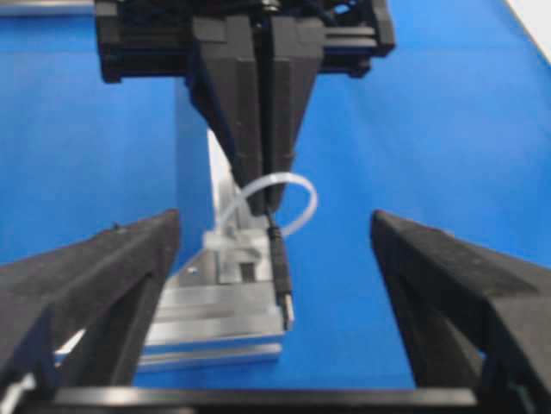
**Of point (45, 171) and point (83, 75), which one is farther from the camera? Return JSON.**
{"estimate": "point (83, 75)"}

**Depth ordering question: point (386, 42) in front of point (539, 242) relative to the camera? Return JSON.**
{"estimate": true}

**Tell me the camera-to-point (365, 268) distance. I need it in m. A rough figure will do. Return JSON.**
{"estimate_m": 0.32}

